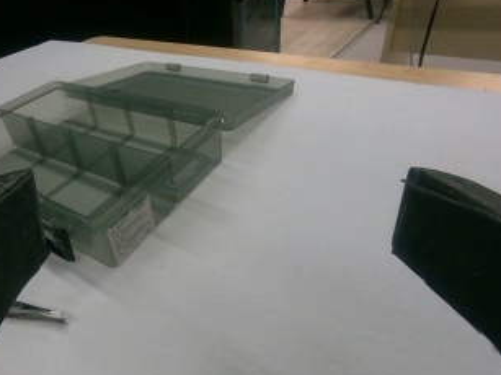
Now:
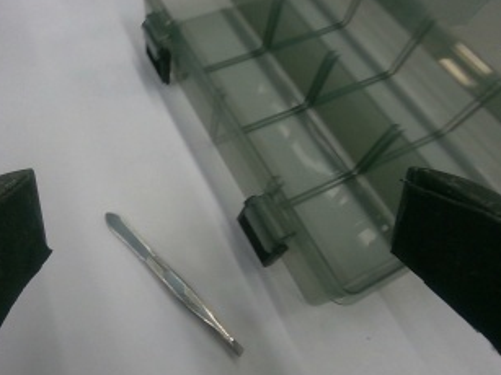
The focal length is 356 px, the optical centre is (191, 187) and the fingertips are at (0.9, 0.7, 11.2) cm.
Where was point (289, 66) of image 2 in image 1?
[64, 158]
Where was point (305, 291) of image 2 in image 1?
[106, 261]
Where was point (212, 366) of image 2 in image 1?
[46, 344]
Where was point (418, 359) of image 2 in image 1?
[197, 258]
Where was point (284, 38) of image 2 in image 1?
[56, 147]
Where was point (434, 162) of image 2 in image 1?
[175, 160]
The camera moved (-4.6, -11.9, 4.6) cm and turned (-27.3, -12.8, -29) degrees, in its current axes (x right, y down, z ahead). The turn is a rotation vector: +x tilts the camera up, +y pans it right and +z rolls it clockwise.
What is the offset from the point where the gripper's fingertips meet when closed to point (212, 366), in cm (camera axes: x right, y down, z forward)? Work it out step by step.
Match in image 1: (46, 344)
Lens distortion: small
Corrected for the turn = (46, 344) rotated by (27.3, 12.8, 29) degrees = (124, 107)
Parallax in y = 107 - 366 = -259 px
Pixels from centre = 107 - 187 = -80 px
Depth = (focal length * move down - pixels from centre * move ahead) / parallax = (356 * (-11.9) - (-80) * 4.6) / (-259) = (-4236.4 - (-368)) / (-259) = -3868.4 / (-259) = 14.9 cm
Right of the camera = (x - centre x) * depth / focal length = (212 - 191) * 14.9 / 356 = 0.9 cm
Down from the camera = (y - centre y) * depth / focal length = (366 - 187) * 14.9 / 356 = 7.5 cm
From the fingertips = (right, down, depth) - fingertips = (0.9, 7.5, 14.9) - (0.9, 0.7, 11.2) = (0.0, 6.8, 3.7) cm
Between the fingers? no
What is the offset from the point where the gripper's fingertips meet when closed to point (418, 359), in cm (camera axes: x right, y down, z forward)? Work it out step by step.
Match in image 1: (197, 258)
Lens distortion: small
Corrected for the turn = (197, 258) rotated by (27.3, 12.8, 29) degrees = (284, 106)
Parallax in y = 106 - 359 = -253 px
Pixels from centre = 106 - 187 = -81 px
Depth = (focal length * move down - pixels from centre * move ahead) / parallax = (356 * (-11.9) - (-81) * 4.6) / (-253) = (-4236.4 - (-372.6)) / (-253) = -3863.8 / (-253) = 15.3 cm
Right of the camera: about 9.9 cm
Down from the camera: about 7.5 cm
From the fingertips = (right, down, depth) - fingertips = (9.9, 7.5, 15.3) - (0.9, 0.7, 11.2) = (9.0, 6.8, 4.1) cm
Between the fingers? no
